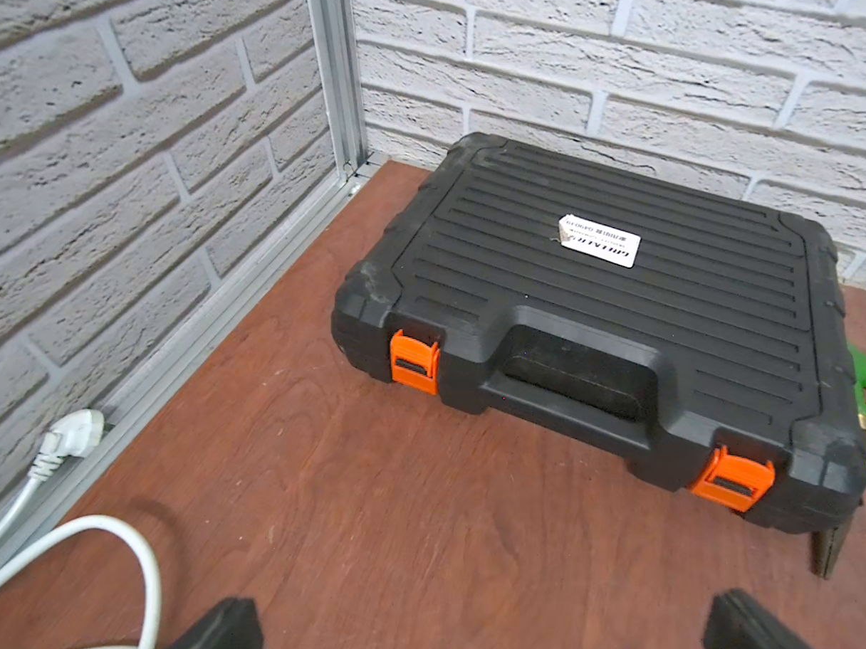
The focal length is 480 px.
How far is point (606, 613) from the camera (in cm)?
29.4
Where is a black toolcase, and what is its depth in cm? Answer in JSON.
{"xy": [679, 359], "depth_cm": 32.3}
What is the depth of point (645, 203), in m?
0.42
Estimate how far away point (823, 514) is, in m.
0.30
